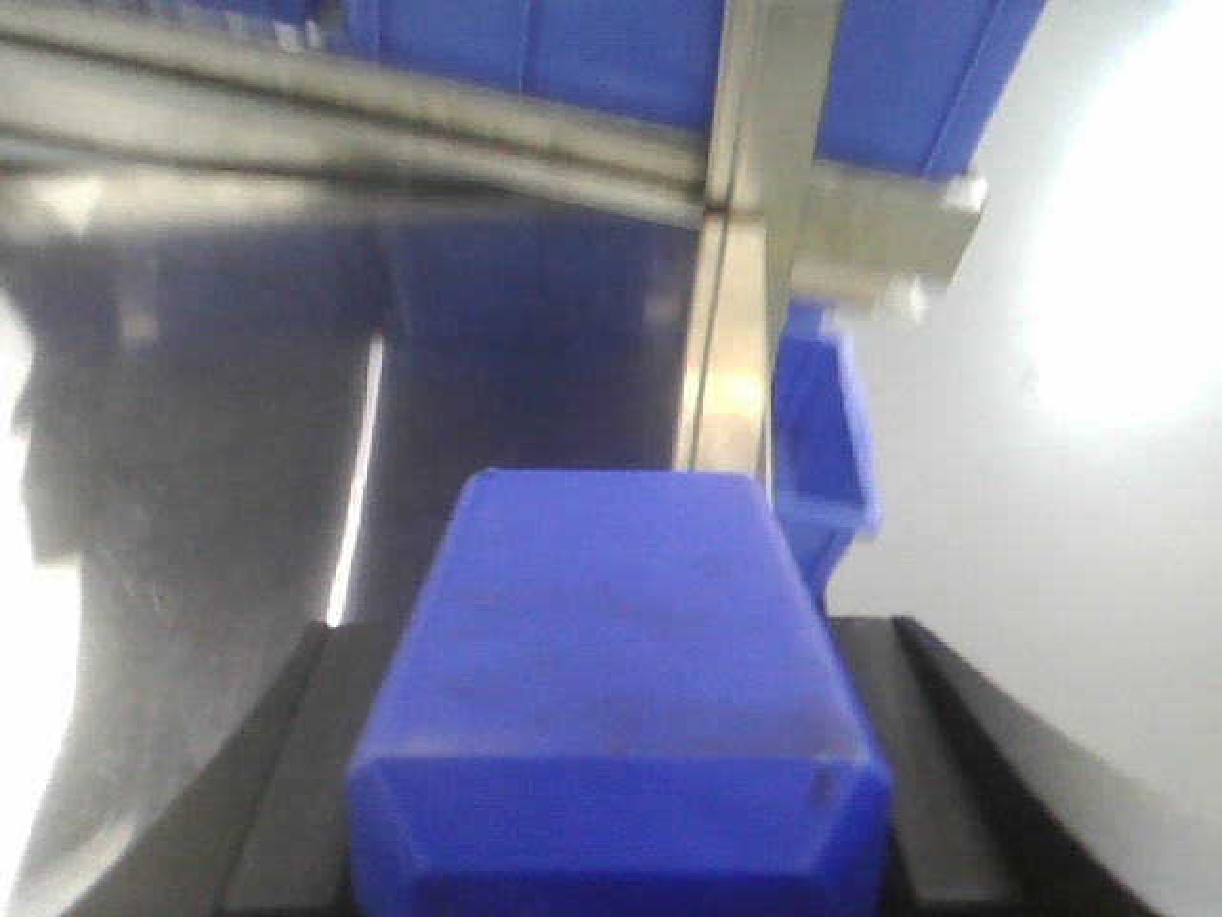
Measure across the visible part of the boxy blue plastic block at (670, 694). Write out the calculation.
Actual size ≈ 3.8 cm
Endpoints: (380, 694), (852, 694)
Size in the image = 852 − 380 = 472 px
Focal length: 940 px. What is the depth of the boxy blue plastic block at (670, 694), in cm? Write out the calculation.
Depth = focal length × actual size / size in the image = 940 × 3.8 / 472 = 7.6 cm
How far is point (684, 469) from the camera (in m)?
0.43
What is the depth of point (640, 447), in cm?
44.0
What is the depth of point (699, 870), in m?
0.07
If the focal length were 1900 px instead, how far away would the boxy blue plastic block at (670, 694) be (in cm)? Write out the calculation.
Depth = focal length × actual size / size in the image = 1900 × 3.8 / 472 = 15.3 cm
